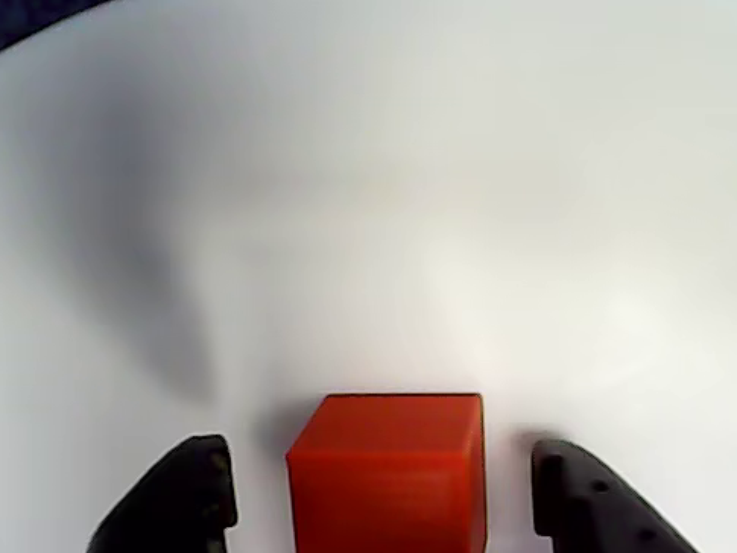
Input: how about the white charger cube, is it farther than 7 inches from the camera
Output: I can't tell, because I don't see any white charger cube.
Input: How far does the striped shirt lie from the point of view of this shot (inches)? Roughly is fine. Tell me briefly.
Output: I can't find the striped shirt in this picture.
